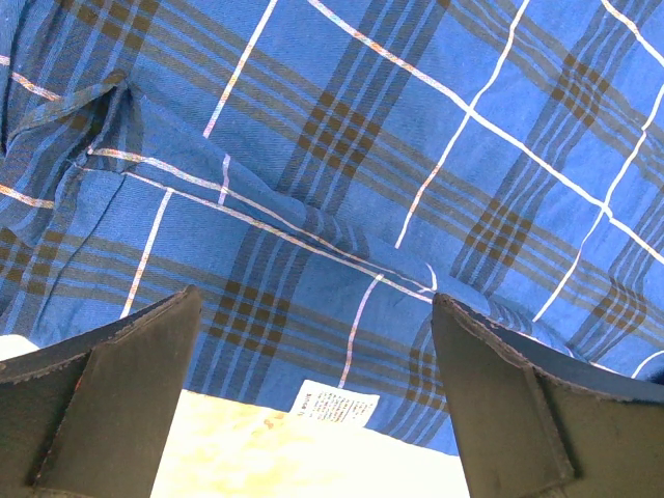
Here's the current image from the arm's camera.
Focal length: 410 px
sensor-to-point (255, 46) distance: 21 cm
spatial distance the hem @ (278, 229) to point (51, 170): 11 cm
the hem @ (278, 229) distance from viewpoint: 22 cm
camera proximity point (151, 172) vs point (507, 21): point (151, 172)
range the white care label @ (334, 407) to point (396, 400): 4 cm
